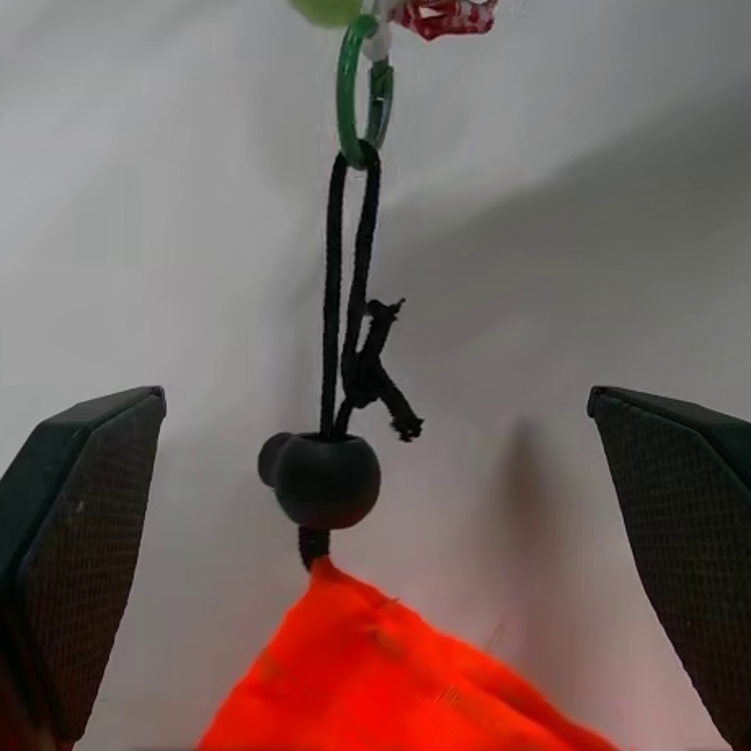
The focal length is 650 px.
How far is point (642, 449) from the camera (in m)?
0.09
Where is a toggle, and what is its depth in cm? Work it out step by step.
Location: (325, 479)
Edges: (319, 435), (319, 529)
Span in pixels = 529 - 435 = 94 px
Real span ≈ 1.5 cm
Distance from the camera = focal length * real span / span in pixels = 650 * 1.5 / 94 = 10.4 cm
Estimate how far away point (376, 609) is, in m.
0.10
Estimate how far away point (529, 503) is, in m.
0.12
